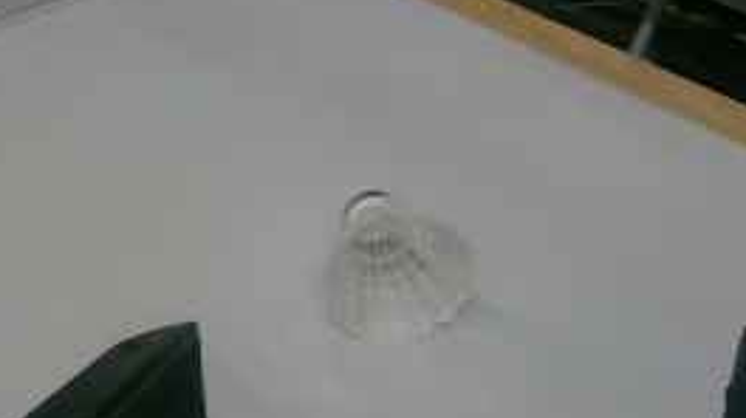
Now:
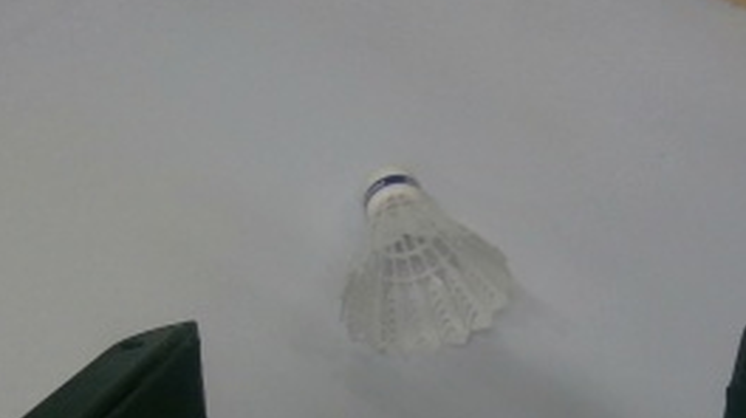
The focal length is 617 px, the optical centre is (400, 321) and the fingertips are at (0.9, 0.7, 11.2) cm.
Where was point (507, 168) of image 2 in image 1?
[468, 197]
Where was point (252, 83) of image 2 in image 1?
[246, 116]
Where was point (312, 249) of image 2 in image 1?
[295, 253]
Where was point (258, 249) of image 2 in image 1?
[246, 251]
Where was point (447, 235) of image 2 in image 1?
[417, 243]
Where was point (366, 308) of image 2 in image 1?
[342, 302]
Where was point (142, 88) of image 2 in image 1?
[147, 114]
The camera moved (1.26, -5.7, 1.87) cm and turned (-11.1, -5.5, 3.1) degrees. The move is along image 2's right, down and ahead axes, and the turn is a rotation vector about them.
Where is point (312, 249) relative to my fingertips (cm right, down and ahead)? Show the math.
In image 1: (295, 253)
Lens distortion: small
Without the rotation = (295, 253) rotated by (11.1, 5.5, -3.1) degrees = (345, 134)
Shift in y = 134 - 249 = -115 px
Pixels from centre = 134 - 321 = -187 px
Depth = (focal length * move down - pixels from centre * move ahead) / shift = (617 * (-5.7) - (-187) * 1.87) / (-115) = (-3516.9 - (-349.69)) / (-115) = -3167.21 / (-115) = 27.5 cm
Right of the camera = (x - centre x) * depth / focal length = (312 - 400) * 27.5 / 617 = -3.9 cm
Down from the camera = (y - centre y) * depth / focal length = (249 - 321) * 27.5 / 617 = -3.2 cm
From the fingertips = (right, down, depth) - fingertips = (-3.9, -3.2, 27.5) - (0.9, 0.7, 11.2) = (-4.8, -3.9, 16.3) cm
Between the fingers? no
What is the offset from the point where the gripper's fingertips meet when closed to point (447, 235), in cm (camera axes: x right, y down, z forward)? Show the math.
In image 1: (417, 243)
Lens distortion: small
Without the rotation = (417, 243) rotated by (11.1, 5.5, -3.1) degrees = (471, 113)
Shift in y = 113 - 235 = -122 px
Pixels from centre = 113 - 321 = -208 px
Depth = (focal length * move down - pixels from centre * move ahead) / shift = (617 * (-5.7) - (-208) * 1.87) / (-122) = (-3516.9 - (-388.96)) / (-122) = -3127.94 / (-122) = 25.6 cm
Right of the camera = (x - centre x) * depth / focal length = (447 - 400) * 25.6 / 617 = 2.0 cm
Down from the camera = (y - centre y) * depth / focal length = (235 - 321) * 25.6 / 617 = -3.6 cm
From the fingertips = (right, down, depth) - fingertips = (2.0, -3.6, 25.6) - (0.9, 0.7, 11.2) = (1.1, -4.3, 14.4) cm
Between the fingers? no
